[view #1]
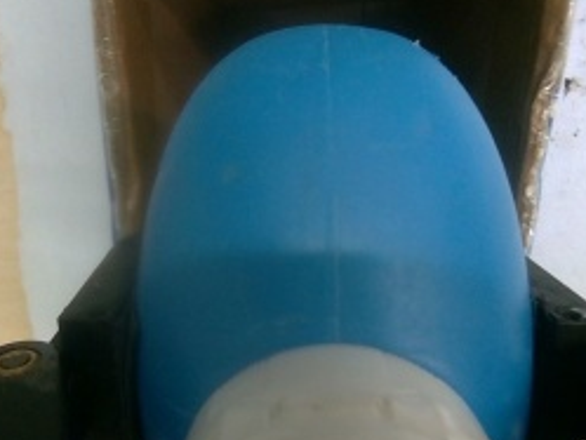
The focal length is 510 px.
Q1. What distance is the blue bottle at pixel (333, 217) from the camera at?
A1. 70mm

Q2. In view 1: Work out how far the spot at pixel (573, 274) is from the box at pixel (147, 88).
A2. 254mm

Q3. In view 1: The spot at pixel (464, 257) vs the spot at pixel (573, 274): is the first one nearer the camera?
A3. yes

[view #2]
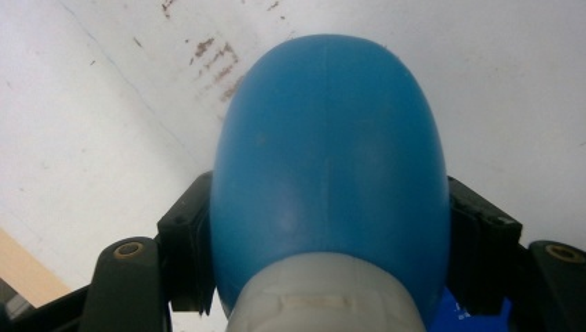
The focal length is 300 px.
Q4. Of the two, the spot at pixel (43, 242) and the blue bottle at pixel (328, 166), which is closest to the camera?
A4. the blue bottle at pixel (328, 166)

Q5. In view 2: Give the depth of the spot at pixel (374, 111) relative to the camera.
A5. 73mm

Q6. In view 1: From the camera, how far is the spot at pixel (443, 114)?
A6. 81mm

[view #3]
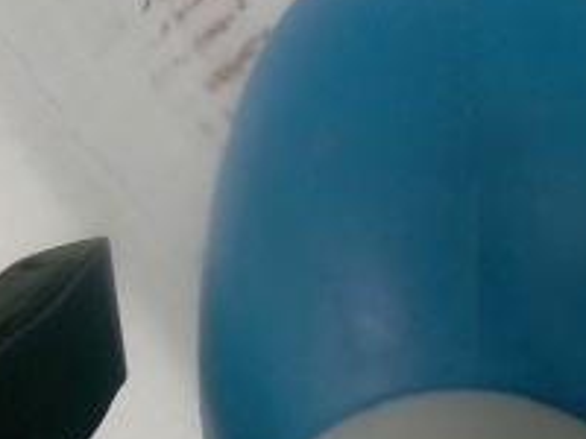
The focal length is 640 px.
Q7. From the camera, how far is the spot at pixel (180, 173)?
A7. 231mm

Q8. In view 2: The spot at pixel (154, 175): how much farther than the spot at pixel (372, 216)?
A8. 180mm

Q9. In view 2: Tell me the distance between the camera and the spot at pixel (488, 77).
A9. 194mm

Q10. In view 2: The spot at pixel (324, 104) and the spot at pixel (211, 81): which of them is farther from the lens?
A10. the spot at pixel (211, 81)

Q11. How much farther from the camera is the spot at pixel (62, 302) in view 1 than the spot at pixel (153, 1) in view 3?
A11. 101mm

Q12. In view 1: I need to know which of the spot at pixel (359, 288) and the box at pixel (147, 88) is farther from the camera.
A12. the box at pixel (147, 88)

